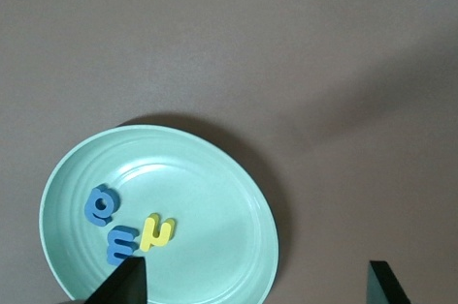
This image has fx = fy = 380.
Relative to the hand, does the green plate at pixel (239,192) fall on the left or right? Looks like left.
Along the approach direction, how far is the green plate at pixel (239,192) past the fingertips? Estimated 14.3 cm.
